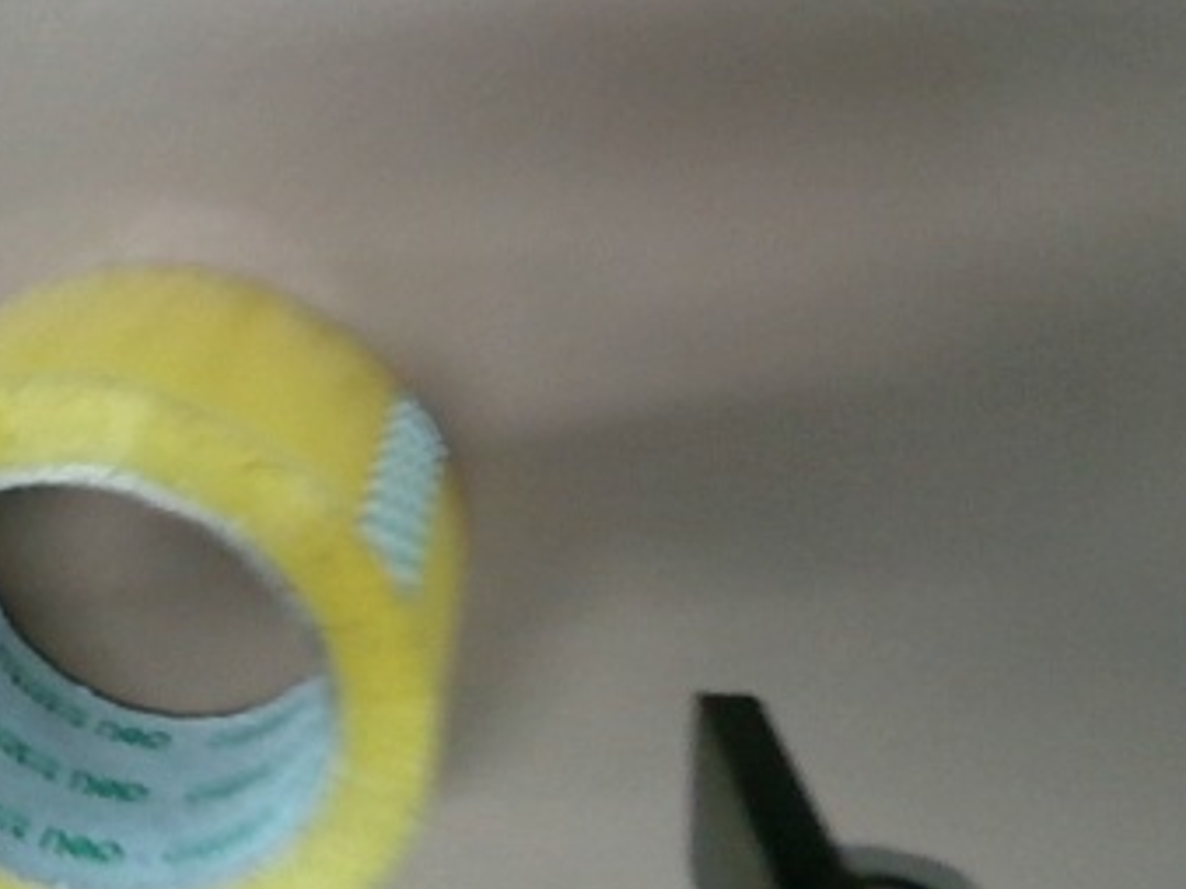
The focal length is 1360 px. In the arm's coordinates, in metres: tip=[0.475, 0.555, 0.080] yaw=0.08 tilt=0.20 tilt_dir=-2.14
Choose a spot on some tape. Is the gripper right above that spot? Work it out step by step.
Tape: pixel (148, 841)
Going straight down, the gripper lands at: (361, 669)
Error right in the picture ≈ -0.035 m
Error up in the picture ≈ -0.040 m
Picture right, in the arm's axes = (cos(yaw), sin(yaw)) = (cos(0.08), sin(0.08)) = (0.997, 0.080)
Picture up, in the arm's axes = (-sin(yaw), cos(yaw)) = (-0.080, 0.997)
Move = error right · picture right + error up · picture up = -0.035 · (0.997, 0.080) + (-0.040) · (-0.080, 0.997) = (-0.032, -0.043) m
New position = tip + move = (0.475, 0.555) + (-0.032, -0.043) = (0.443, 0.512) m
Distance to move = √((-0.032)² + (-0.043)²) = 0.054 m
Lined up (within 0.02 m)? 0.054 ≥ 0.02, so no
